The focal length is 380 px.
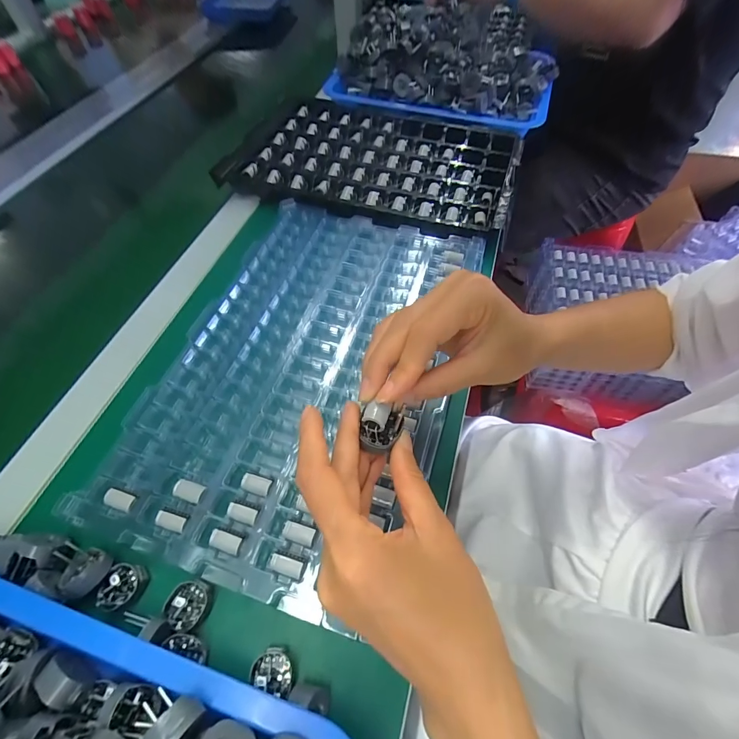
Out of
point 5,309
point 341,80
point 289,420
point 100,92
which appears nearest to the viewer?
point 289,420

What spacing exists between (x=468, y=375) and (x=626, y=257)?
0.578 m

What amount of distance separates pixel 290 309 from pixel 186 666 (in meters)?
0.275

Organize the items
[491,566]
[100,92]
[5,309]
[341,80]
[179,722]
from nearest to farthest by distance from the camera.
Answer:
[179,722] < [491,566] < [341,80] < [100,92] < [5,309]

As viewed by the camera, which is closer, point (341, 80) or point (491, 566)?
point (491, 566)

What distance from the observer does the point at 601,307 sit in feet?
0.992

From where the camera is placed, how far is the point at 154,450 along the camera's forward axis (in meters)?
0.296

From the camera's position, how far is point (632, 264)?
614mm

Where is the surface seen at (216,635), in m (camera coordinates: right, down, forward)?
(-0.099, 0.172, 0.246)

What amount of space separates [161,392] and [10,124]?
120.0 cm

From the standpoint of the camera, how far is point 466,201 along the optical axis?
0.449 meters

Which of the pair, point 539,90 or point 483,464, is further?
point 539,90

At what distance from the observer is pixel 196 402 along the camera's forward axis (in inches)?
12.41

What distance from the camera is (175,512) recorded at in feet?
0.860

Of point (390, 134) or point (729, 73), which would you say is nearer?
point (390, 134)

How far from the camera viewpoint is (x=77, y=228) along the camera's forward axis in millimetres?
1111

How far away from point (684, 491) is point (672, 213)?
1240 mm

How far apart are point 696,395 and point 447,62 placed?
539mm

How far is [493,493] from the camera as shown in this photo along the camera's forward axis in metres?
0.447

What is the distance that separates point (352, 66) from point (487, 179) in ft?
1.052

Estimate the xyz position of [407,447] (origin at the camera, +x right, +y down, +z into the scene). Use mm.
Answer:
(20, 42, 206)

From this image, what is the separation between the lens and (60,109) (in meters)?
0.983

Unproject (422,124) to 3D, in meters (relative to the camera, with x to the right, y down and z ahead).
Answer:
(0.073, -0.338, 0.525)
